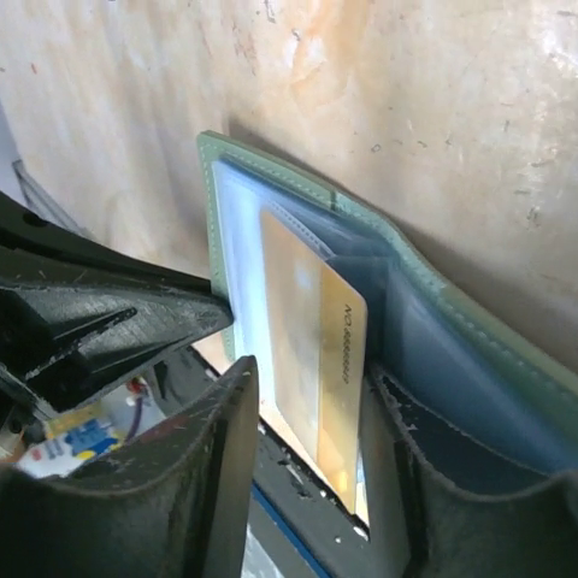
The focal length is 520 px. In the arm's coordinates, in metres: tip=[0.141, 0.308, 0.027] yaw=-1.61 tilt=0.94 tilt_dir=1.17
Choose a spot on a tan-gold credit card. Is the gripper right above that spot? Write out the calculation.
Tan-gold credit card: at (313, 304)
Going straight down, the gripper lands at: (313, 362)
Error right in the image ≈ 0.000 m
Error up in the image ≈ 0.020 m
Image right, in the arm's axes = (cos(yaw), sin(yaw)) = (cos(-1.61), sin(-1.61)) = (-0.039, -0.999)
Image up, in the arm's axes = (-sin(yaw), cos(yaw)) = (0.999, -0.039)
Move = error right × image right + error up × image up = 0.000 × (-0.039, -0.999) + 0.020 × (0.999, -0.039) = (0.020, -0.001) m
New position = tip + move = (0.141, 0.308) + (0.020, -0.001) = (0.161, 0.307) m
Length of the move = √(0.020² + (-0.001)²) = 0.02002 m
Lined up (within 0.02 m)? 0.02002 ≥ 0.02, so no
